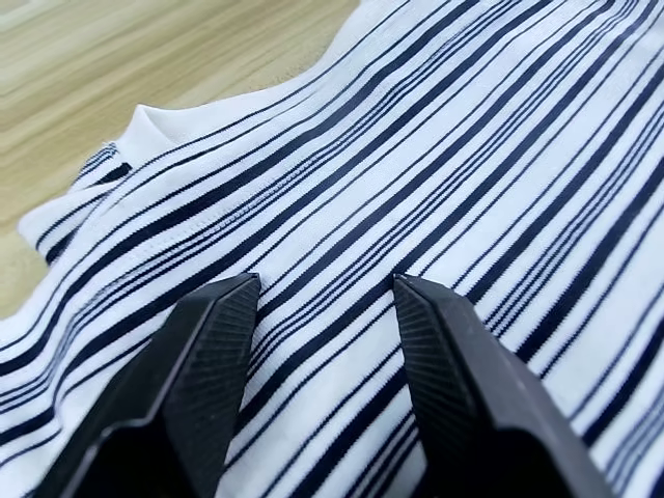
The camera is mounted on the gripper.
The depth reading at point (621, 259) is 93 mm.
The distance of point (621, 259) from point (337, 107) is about 114 mm.
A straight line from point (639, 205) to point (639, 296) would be 34 mm long.
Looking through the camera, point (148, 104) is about 136 mm away.
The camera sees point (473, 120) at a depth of 125 mm.
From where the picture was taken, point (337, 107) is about 134 mm away.
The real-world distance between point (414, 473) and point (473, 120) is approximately 124 mm.
